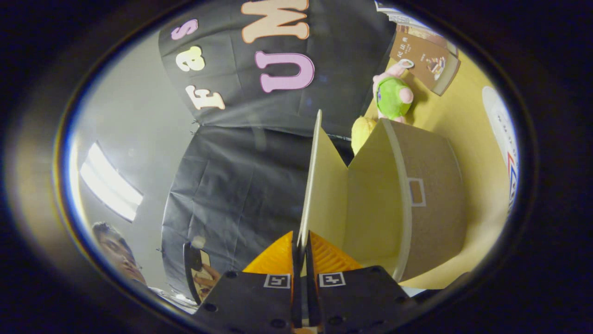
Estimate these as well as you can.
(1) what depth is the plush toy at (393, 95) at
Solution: It's roughly 0.268 meters from the lens.
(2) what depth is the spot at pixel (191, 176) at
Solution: It's roughly 0.922 meters from the lens.
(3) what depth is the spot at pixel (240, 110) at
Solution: It's roughly 0.966 meters from the lens.
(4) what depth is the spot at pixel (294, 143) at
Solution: It's roughly 1.019 meters from the lens.
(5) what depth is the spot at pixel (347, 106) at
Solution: It's roughly 0.753 meters from the lens.
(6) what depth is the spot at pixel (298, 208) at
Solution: It's roughly 0.802 meters from the lens.
